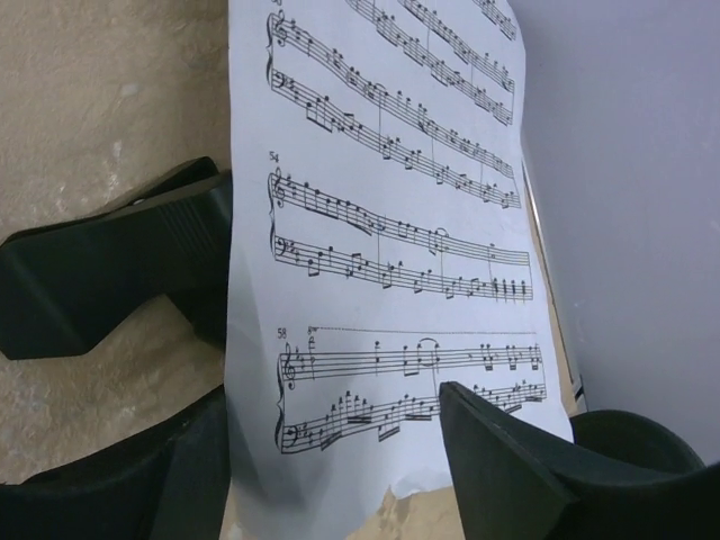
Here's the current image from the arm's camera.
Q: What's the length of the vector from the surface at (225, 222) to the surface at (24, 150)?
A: approx. 6.5 centimetres
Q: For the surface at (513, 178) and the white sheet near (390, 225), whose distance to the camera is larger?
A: the surface at (513, 178)
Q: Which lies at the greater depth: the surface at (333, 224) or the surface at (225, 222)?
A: the surface at (333, 224)
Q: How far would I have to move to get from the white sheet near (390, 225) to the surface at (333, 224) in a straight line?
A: approx. 3.6 centimetres
